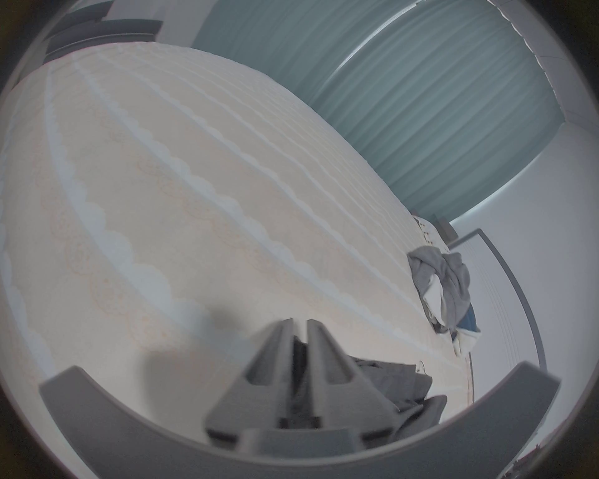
For the spot at (x=358, y=109) versus the spot at (x=402, y=322), the deeper object is the spot at (x=358, y=109).
In the comparison between the spot at (x=211, y=239) and the spot at (x=282, y=179), the closer to the camera is the spot at (x=211, y=239).
The extra depth of the spot at (x=378, y=211) over the spot at (x=215, y=356) is 347 mm.
